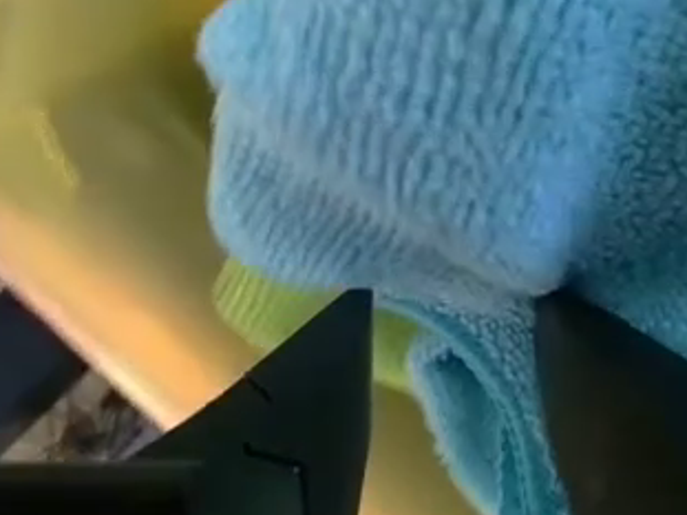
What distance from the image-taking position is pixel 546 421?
10.2cm

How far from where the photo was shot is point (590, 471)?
8.5cm

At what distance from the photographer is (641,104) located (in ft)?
0.27

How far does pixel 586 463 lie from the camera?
87mm

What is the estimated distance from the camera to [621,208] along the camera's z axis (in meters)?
0.09

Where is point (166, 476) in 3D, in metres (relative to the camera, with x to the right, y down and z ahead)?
(-0.009, 0.012, 0.040)

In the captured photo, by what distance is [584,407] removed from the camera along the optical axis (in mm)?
86

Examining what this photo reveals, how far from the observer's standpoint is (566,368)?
0.09m

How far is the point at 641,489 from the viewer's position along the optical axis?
0.07 m

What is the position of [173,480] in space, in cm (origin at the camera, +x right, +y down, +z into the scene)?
(-0.9, 1.2, 3.9)

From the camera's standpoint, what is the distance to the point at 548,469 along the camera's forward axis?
10.6 centimetres
